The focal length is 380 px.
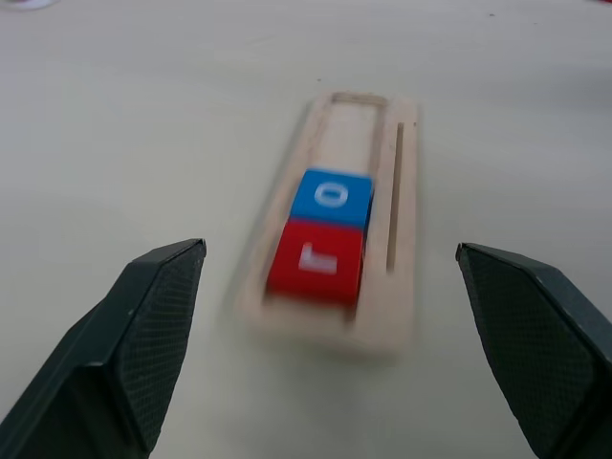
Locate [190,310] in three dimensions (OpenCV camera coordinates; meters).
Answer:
(-0.028, 0.019, 0.093)

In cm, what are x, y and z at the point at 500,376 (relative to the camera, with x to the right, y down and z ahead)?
(4.3, 3.2, 8.3)

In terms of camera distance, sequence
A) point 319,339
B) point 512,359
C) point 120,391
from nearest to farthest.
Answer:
point 120,391 → point 512,359 → point 319,339

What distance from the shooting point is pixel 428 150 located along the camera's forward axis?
206 mm

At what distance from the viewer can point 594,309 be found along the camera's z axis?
6.6 cm

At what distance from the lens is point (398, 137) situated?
211mm

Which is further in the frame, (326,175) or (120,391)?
(326,175)

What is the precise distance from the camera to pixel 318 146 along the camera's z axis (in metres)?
0.203

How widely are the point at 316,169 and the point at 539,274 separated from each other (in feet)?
0.390

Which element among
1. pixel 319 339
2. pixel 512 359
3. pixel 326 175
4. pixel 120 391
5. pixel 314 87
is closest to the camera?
pixel 120 391

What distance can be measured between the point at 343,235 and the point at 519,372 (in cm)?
8.2

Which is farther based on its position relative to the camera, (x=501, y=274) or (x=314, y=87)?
(x=314, y=87)

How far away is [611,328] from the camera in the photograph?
0.063 m

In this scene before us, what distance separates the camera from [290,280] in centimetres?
13.3

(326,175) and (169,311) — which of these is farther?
(326,175)

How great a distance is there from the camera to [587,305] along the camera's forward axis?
0.067m

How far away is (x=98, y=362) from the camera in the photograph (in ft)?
0.184

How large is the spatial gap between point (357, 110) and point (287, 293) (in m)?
0.142

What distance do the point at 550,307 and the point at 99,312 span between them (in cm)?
7.8

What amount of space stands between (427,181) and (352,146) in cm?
4.4

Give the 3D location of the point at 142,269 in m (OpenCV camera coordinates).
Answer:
(-0.032, 0.007, 0.073)

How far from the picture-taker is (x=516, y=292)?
7.6 cm

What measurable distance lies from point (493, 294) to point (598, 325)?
0.024 metres
